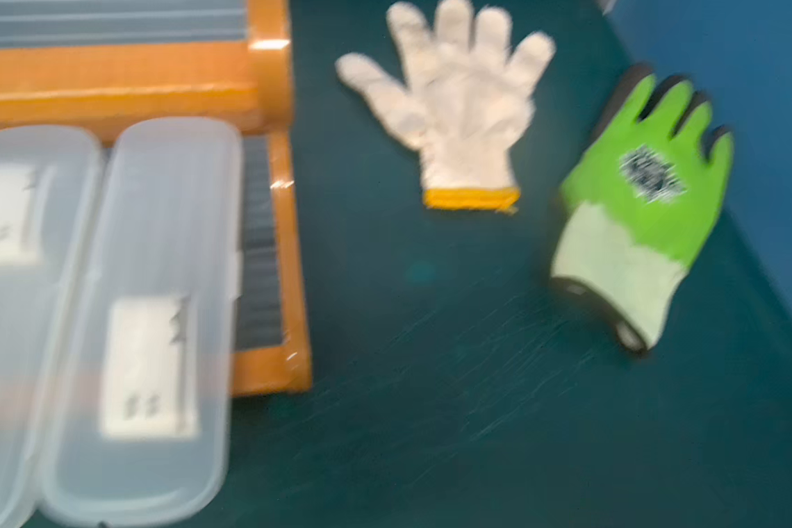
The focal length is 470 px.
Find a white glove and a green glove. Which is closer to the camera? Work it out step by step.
White glove: at (460, 112), depth: about 36.5 cm
Green glove: at (645, 188), depth: about 32.5 cm
Depths: 32.5 < 36.5
Closer to the camera: green glove
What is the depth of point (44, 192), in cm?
26.4
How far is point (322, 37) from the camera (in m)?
0.412
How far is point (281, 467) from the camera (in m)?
0.246
